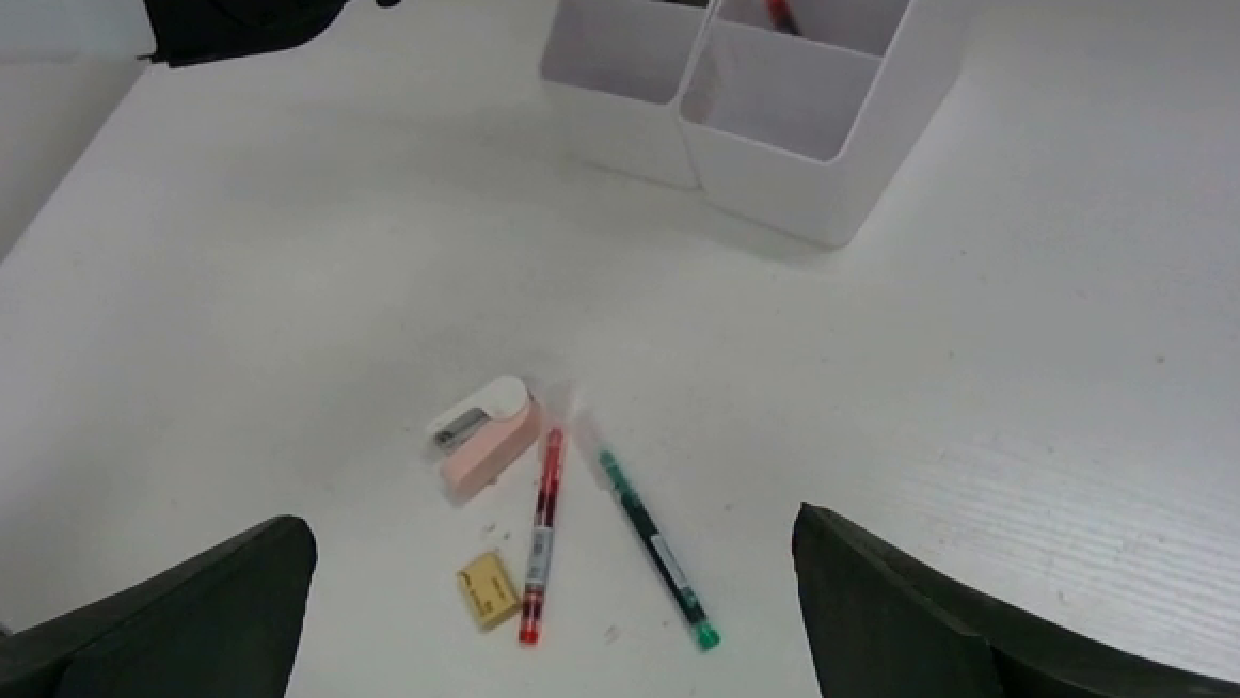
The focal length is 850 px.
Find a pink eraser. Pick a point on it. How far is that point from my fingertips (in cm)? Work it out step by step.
Where the fingertips would meet: at (550, 531), depth ≈ 14.9 cm
Pink eraser: at (502, 438), depth ≈ 44.3 cm
Ahead = object depth - fingertip depth = 44.3 - 14.9 = 29.4 cm
Right of the fingertips ≈ -3.6 cm
Down from the fingertips ≈ -1.1 cm
Distance = sqrt(ahead^2 + right^2 + down^2) = sqrt(29.4^2 + (-3.6)^2 + (-1.1)^2) = 29.6 cm
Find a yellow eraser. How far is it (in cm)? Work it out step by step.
Position in the image: (487, 588)
Edge pixels: (474, 559), (502, 621)
Span in pixels = sqrt((502 - 474)^2 + (621 - 559)^2) = 68 px
Actual span ≈ 3.5 cm
Distance = focal length * actual span / span in pixels = 850 * 3.5 / 68 = 43.8 cm
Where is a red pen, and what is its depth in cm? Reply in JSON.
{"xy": [541, 553], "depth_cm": 42.7}
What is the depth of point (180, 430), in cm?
55.3
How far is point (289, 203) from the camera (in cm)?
61.0
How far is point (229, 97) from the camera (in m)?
0.689
